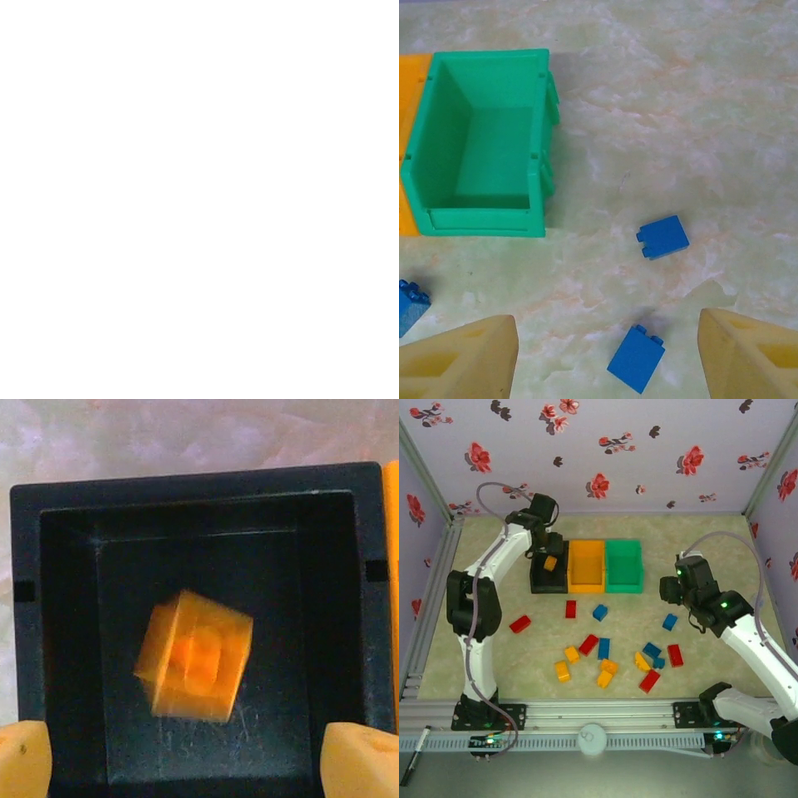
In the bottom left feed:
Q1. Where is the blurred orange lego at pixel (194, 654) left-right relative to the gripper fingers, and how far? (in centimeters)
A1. 0.3 right

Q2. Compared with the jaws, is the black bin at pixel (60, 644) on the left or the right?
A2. left

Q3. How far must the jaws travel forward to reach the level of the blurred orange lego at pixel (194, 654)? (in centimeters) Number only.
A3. 7.7

